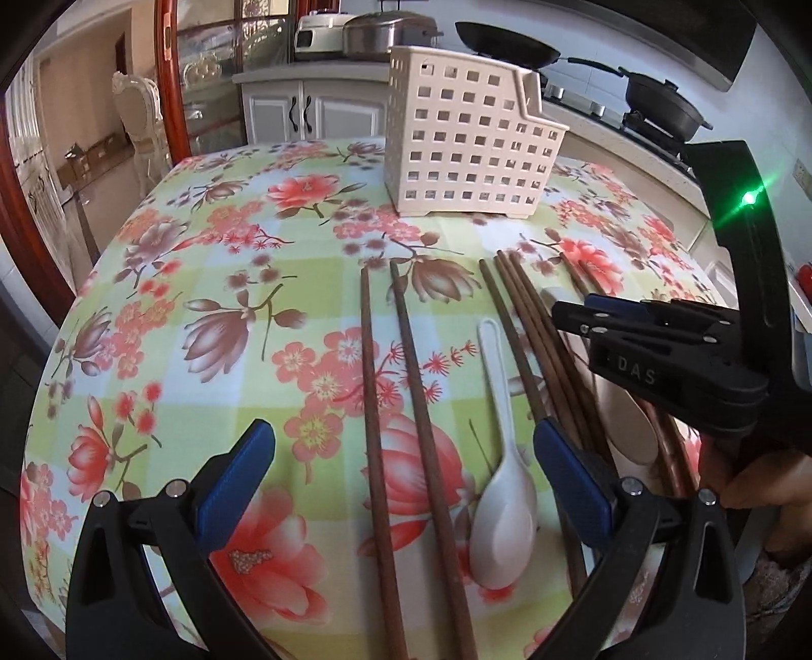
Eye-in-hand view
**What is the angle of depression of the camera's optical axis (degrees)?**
52°

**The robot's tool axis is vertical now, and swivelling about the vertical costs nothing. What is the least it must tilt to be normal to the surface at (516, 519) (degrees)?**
14°

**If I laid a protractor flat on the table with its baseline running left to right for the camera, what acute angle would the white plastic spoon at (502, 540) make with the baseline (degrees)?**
84°

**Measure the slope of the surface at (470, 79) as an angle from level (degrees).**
89°

